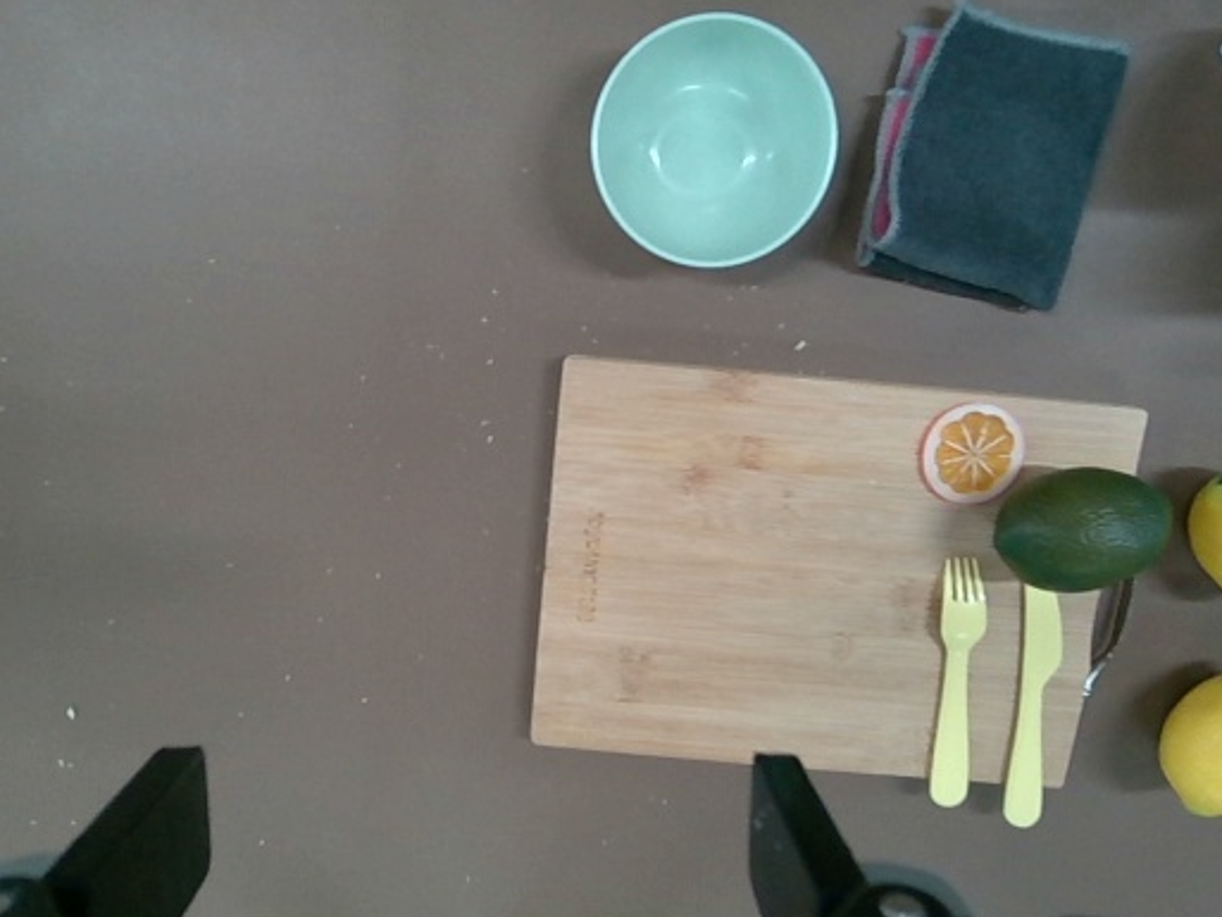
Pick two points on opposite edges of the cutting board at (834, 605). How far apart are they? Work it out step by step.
Actual size ≈ 23.5 cm
Opposite edges: (821, 767), (854, 382)
Size in the image = √((854 - 821)² + (767 - 382)²) = 386 px
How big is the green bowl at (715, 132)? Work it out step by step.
Actual size ≈ 11.9 cm
Opposite edges: (714, 13), (714, 265)
Size in the image = 265 - 13 = 252 px
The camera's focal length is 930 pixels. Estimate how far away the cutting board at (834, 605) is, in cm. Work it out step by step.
Distance = focal length × actual size / size in the image = 930 × 23.5 / 386 = 56.6 cm
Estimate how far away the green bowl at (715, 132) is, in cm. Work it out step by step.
Distance = focal length × actual size / size in the image = 930 × 11.9 / 252 = 43.9 cm
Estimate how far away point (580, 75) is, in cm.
49.4
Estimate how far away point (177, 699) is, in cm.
57.7
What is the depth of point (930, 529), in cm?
52.5
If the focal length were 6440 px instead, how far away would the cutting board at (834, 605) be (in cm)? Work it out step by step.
Distance = focal length × actual size / size in the image = 6440 × 23.5 / 386 = 392.1 cm
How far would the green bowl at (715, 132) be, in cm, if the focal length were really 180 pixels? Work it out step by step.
Distance = focal length × actual size / size in the image = 180 × 11.9 / 252 = 8.5 cm
